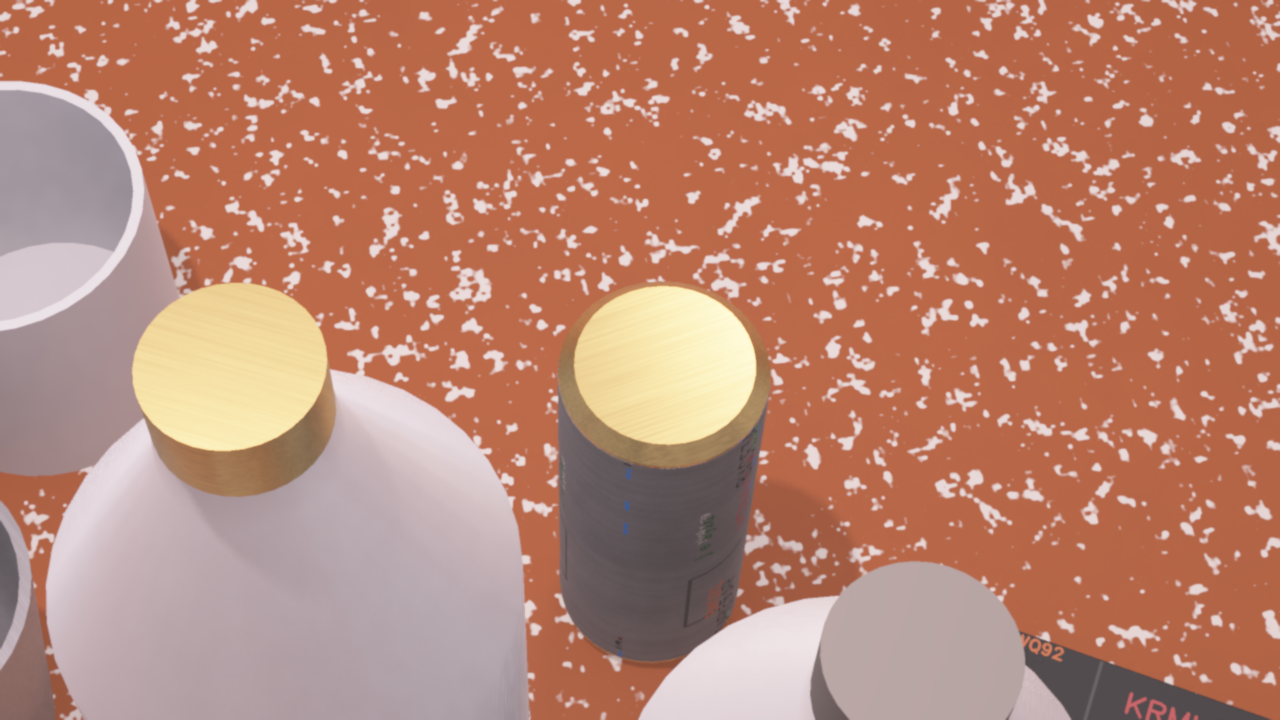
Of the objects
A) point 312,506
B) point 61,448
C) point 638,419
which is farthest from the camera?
point 61,448

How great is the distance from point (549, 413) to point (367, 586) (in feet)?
1.054

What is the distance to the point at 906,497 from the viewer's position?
0.687 metres

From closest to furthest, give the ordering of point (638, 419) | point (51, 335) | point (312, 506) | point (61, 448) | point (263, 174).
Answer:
point (312, 506) < point (638, 419) < point (51, 335) < point (61, 448) < point (263, 174)

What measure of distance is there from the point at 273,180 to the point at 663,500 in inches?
9.39

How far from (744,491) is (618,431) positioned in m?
0.053

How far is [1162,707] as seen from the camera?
2.006 feet

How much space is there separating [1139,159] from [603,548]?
26.5 cm

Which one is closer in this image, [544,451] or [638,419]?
[638,419]

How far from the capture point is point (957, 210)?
740 mm

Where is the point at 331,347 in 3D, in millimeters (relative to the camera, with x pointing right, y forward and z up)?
(-98, 708, 4)

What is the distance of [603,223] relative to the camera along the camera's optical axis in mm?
734

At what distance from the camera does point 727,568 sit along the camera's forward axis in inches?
24.34

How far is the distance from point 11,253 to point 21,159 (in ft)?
0.160

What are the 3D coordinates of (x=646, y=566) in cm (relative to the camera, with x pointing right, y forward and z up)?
(0.2, 59.5, -5.5)

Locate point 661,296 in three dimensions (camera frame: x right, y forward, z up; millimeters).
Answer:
(5, 563, 16)

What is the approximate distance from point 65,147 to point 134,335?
0.065 meters

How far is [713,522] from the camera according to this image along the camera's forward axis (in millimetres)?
580

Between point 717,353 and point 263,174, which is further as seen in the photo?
point 263,174

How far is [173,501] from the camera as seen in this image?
0.364 meters

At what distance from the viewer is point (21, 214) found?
0.703 meters

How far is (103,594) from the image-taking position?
1.271 ft

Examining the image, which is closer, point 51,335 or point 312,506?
point 312,506
